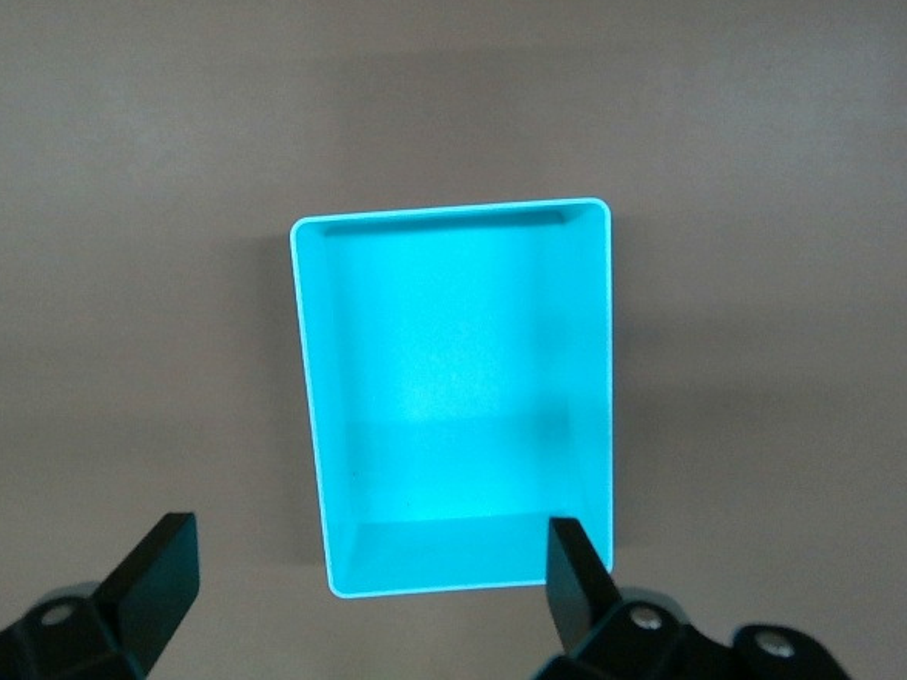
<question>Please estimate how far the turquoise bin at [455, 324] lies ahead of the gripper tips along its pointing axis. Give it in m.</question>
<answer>0.385 m.</answer>
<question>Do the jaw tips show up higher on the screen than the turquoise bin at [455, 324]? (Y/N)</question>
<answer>N.</answer>
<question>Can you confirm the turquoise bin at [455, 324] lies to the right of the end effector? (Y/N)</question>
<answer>Y.</answer>
